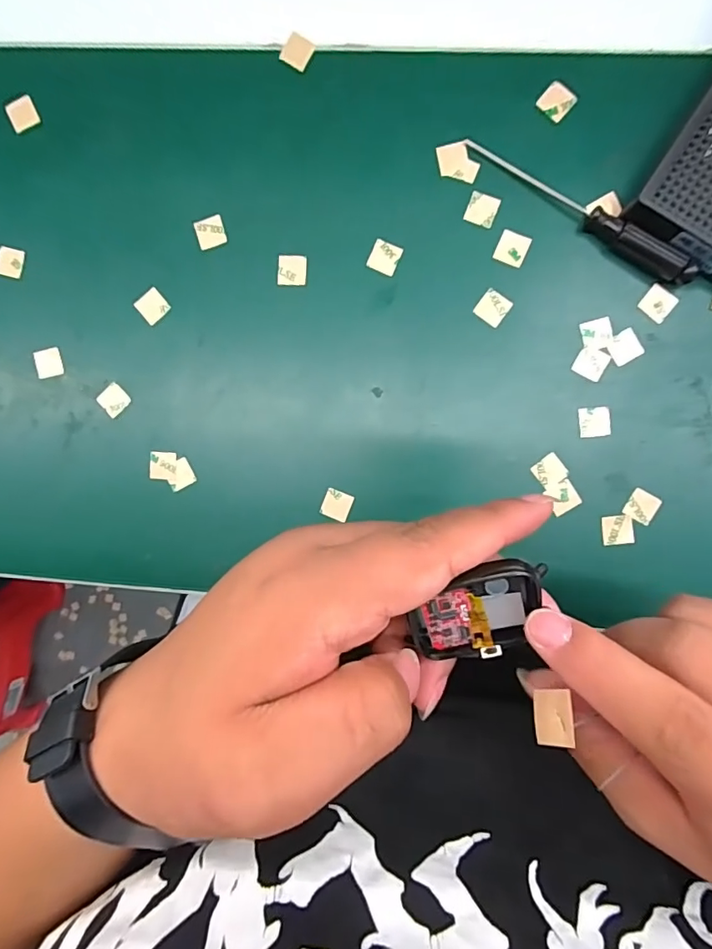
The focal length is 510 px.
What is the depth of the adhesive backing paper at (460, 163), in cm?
26.5
